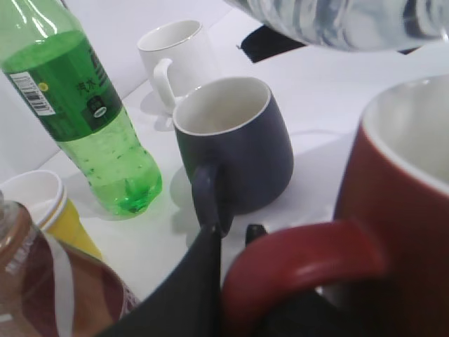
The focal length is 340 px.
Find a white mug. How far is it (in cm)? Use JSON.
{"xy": [177, 54], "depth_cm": 38.1}
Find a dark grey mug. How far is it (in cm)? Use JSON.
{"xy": [233, 137], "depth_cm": 23.3}
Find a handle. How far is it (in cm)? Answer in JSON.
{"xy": [290, 261], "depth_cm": 6.6}
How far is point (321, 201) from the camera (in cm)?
27.2
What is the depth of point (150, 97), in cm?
49.6
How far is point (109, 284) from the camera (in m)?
0.172
